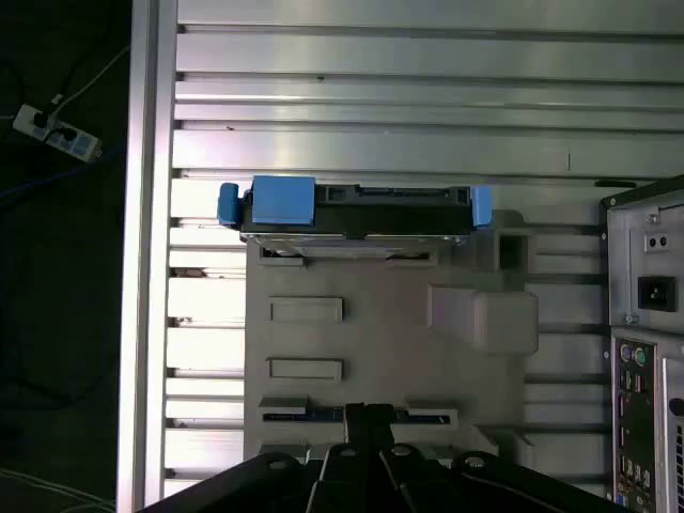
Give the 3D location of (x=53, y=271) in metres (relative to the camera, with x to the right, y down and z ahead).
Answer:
(-0.780, 0.030, 1.148)

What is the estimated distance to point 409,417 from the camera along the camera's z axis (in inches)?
12.05

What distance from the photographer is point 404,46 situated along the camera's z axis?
0.343 m

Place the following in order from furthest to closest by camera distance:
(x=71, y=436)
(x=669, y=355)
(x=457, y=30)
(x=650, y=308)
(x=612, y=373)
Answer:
(x=71, y=436)
(x=457, y=30)
(x=612, y=373)
(x=650, y=308)
(x=669, y=355)

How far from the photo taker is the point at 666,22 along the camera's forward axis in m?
0.343

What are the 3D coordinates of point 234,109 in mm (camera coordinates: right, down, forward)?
(-85, -123, 342)

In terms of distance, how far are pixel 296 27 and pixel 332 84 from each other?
5.7 centimetres

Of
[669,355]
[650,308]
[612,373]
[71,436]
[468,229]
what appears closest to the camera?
[468,229]

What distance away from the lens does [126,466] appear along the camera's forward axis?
0.331 meters

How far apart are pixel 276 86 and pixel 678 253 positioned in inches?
12.42

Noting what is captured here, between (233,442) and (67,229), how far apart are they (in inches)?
42.39

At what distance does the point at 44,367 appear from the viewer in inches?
44.98

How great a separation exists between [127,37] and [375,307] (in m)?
1.238

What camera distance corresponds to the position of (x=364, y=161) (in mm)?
341

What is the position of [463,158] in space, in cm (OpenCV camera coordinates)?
(10.0, -8.2, 34.0)

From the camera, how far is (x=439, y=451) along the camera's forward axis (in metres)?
0.316

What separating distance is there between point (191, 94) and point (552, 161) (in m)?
0.296

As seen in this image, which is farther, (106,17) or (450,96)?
(106,17)

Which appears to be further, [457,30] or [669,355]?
[457,30]

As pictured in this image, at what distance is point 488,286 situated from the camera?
32.9cm

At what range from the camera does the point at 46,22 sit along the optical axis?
1.174 metres
